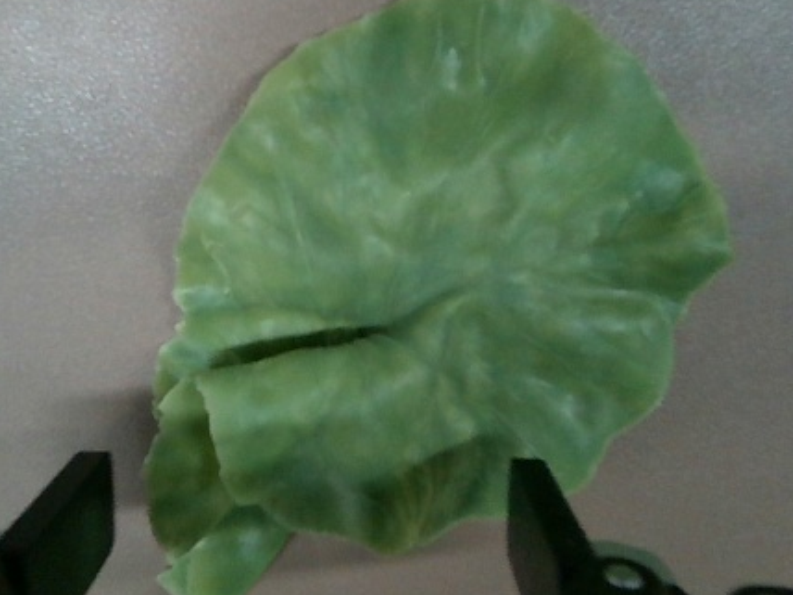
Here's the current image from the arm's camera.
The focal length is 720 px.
Operator: From this photo, how wide is the lettuce? In m, please.
Robot: 0.119
